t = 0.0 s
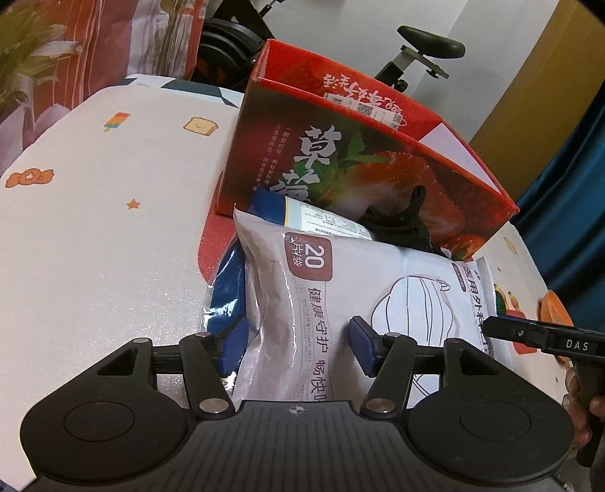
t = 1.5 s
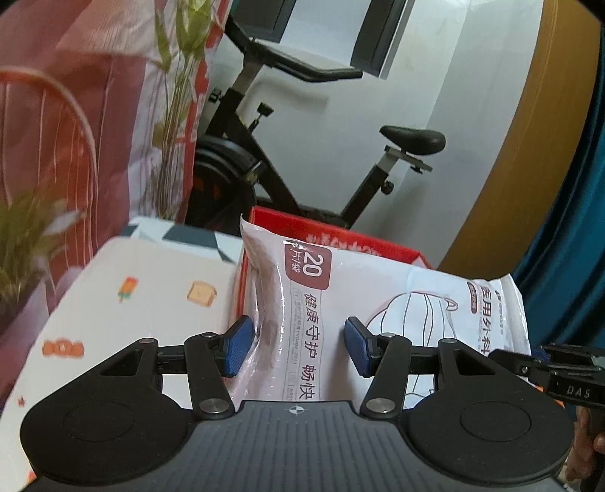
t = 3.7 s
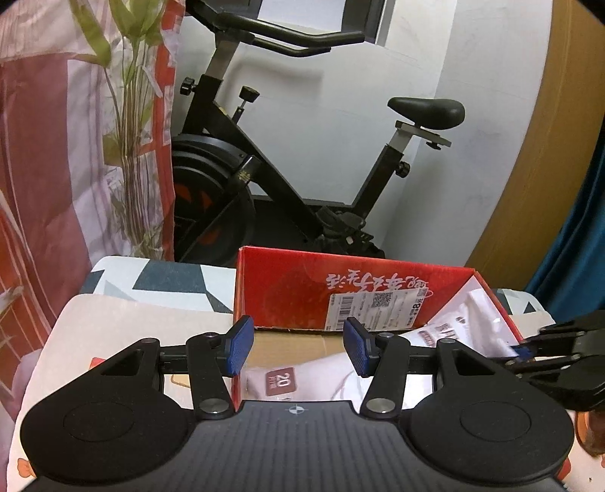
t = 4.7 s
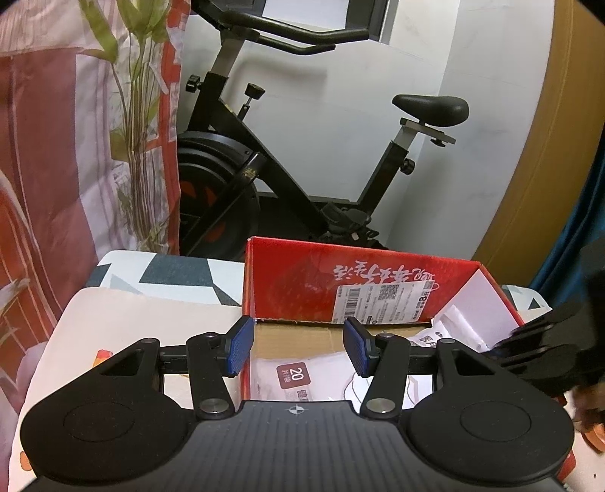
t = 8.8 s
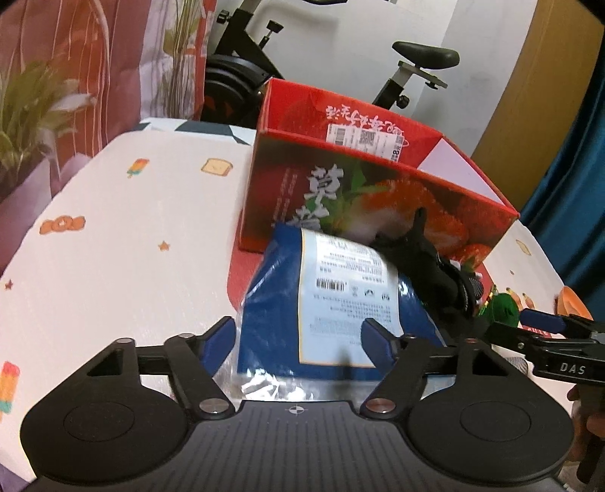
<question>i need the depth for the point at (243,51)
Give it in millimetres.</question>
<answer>728 mm</answer>
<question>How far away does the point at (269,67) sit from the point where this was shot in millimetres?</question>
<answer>778 mm</answer>
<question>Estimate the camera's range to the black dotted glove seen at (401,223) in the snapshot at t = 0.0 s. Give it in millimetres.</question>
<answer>217 mm</answer>
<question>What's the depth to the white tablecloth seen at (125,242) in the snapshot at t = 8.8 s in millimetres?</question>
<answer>240 mm</answer>
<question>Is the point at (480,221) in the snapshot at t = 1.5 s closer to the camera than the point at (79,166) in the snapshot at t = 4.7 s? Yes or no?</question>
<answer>no</answer>
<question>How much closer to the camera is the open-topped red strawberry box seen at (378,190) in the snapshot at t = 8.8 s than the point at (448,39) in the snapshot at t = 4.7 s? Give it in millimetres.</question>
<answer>519 mm</answer>
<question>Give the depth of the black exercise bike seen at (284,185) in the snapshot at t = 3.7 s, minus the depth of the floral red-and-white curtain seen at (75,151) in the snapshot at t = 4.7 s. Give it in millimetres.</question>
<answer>568 mm</answer>
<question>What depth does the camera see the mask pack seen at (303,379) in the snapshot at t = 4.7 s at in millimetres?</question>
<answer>260 mm</answer>
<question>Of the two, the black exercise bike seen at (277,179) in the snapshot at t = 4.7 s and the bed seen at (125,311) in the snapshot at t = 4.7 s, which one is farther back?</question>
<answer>the black exercise bike</answer>
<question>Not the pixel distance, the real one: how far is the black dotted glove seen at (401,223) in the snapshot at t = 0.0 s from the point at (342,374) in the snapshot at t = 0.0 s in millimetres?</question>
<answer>134 mm</answer>
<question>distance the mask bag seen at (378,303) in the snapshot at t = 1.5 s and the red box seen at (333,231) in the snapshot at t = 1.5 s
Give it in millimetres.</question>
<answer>275 mm</answer>
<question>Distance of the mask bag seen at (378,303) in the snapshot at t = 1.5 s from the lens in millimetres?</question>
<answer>160 mm</answer>
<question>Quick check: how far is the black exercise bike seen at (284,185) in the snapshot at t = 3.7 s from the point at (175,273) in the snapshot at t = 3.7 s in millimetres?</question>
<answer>511 mm</answer>
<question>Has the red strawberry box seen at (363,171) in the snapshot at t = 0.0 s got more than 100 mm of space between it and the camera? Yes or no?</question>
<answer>yes</answer>
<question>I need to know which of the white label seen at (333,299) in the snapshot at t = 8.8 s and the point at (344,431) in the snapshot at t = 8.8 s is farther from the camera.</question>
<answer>the white label seen at (333,299) in the snapshot at t = 8.8 s</answer>
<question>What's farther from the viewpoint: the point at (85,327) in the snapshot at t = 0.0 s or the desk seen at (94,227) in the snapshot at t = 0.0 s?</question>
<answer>the desk seen at (94,227) in the snapshot at t = 0.0 s</answer>
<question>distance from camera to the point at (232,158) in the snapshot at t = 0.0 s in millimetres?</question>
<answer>197 mm</answer>
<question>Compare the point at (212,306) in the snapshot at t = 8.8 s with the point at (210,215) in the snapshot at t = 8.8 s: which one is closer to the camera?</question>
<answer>the point at (212,306) in the snapshot at t = 8.8 s</answer>
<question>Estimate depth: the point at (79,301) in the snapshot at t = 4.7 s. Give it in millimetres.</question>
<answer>290 mm</answer>
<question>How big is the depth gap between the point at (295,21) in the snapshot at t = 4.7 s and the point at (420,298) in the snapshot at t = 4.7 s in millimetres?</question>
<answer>467 mm</answer>
